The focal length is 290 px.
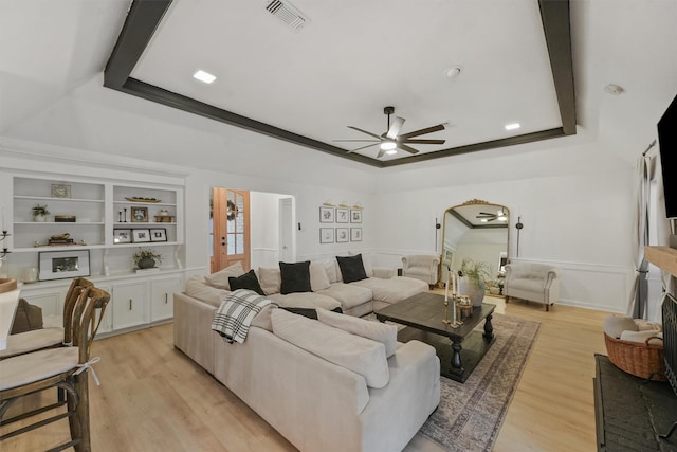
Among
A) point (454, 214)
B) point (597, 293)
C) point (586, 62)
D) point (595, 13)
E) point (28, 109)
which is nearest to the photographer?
point (595, 13)

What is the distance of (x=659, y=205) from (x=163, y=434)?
471 cm

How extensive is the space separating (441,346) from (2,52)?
435 centimetres

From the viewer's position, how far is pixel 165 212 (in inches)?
179

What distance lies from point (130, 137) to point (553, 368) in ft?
17.9

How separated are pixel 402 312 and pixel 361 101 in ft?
8.06

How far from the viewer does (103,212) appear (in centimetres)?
391

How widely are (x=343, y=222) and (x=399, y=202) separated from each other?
158 cm

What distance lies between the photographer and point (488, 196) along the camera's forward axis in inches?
240

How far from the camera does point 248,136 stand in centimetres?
417

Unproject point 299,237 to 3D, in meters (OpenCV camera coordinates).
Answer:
(-0.84, 0.25, 6.28)

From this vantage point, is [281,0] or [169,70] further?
[169,70]

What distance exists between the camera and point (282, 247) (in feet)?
21.2

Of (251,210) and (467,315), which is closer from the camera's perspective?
(467,315)

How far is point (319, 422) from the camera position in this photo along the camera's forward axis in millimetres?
1657

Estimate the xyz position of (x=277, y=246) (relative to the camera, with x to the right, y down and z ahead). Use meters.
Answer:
(-1.38, 0.45, 6.51)

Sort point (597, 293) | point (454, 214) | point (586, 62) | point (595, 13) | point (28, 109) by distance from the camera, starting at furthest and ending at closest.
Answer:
point (454, 214)
point (597, 293)
point (28, 109)
point (586, 62)
point (595, 13)

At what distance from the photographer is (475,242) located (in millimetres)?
6297

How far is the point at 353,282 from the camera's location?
16.0 ft

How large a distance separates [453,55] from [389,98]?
34.9 inches

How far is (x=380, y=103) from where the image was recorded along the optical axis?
3.32 meters

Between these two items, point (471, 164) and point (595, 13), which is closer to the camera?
point (595, 13)

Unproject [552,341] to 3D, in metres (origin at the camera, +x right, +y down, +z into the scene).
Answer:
(2.67, 1.44, 3.59)
